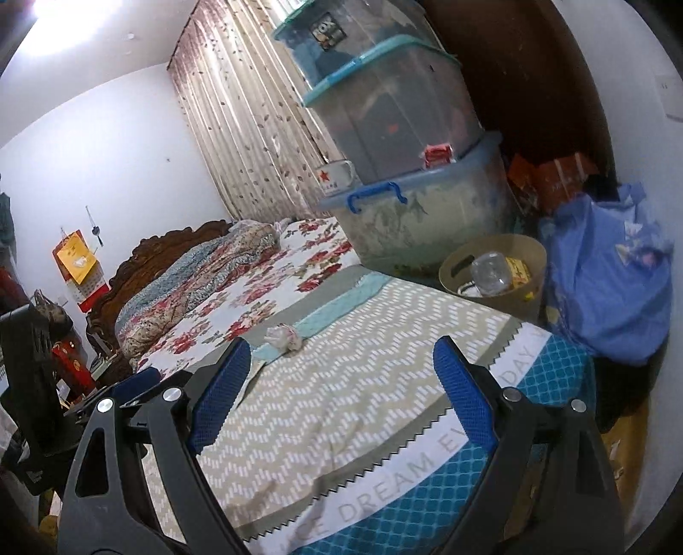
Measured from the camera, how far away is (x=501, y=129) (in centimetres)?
99.4

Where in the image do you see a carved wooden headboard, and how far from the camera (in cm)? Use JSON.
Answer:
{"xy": [170, 248], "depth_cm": 208.6}

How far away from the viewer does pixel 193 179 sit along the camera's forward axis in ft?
7.45

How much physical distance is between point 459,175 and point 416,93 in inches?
8.26

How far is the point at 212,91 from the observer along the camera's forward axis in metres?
1.65

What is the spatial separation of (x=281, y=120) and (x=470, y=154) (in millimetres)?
1380

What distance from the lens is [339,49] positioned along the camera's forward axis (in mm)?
533

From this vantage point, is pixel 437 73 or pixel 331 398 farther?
pixel 437 73

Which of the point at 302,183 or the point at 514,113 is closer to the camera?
the point at 514,113

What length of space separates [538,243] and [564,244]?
0.25 m

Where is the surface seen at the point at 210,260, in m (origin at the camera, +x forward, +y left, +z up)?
(1.934, 1.048, 0.110)

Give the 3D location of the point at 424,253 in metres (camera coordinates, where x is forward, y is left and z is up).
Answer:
(0.619, -0.201, 0.050)

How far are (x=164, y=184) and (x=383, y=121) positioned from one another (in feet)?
7.99

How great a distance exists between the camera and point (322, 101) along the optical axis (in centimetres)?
58.6

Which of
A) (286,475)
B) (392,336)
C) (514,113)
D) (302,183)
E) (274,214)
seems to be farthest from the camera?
(274,214)

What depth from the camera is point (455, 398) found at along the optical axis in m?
0.09

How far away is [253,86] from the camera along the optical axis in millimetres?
1388

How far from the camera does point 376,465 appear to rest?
199 millimetres
